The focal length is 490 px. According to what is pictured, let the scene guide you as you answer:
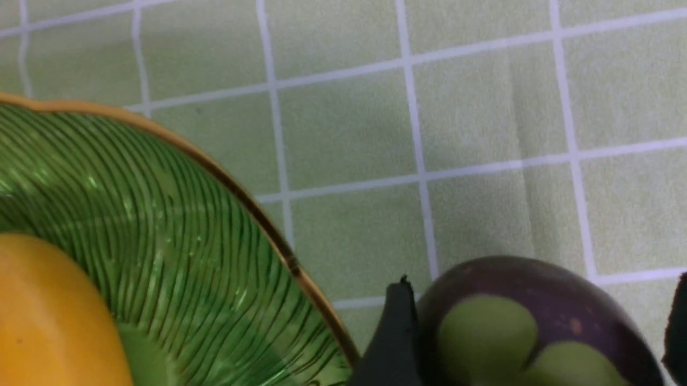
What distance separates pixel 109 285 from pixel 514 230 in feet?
0.475

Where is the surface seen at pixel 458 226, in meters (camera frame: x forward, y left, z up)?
(0.168, -0.036, -0.009)

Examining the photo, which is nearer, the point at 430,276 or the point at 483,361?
the point at 483,361

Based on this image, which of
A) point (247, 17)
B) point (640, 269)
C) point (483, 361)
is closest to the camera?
point (483, 361)

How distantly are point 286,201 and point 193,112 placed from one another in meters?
0.051

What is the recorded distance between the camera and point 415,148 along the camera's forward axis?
0.565 feet

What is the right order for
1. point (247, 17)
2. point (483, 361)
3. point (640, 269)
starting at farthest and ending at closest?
1. point (247, 17)
2. point (640, 269)
3. point (483, 361)

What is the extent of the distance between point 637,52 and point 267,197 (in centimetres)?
13.6

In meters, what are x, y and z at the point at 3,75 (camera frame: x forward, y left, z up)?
(0.203, 0.146, 0.053)

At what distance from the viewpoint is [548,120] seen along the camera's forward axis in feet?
0.540

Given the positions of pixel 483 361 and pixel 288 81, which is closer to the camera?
pixel 483 361

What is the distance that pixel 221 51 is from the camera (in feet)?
0.612

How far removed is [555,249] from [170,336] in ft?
0.450

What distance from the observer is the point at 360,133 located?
0.176 metres

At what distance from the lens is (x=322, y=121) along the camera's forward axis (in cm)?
17.8

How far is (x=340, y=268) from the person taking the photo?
0.573 ft

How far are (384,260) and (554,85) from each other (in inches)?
3.26

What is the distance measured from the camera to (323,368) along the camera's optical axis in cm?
15.3

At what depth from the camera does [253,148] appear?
183mm

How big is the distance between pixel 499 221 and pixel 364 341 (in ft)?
0.207

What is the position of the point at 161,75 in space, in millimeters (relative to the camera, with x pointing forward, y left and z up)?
(191, 75, 49)

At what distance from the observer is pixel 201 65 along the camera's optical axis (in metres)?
0.188

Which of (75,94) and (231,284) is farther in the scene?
(75,94)
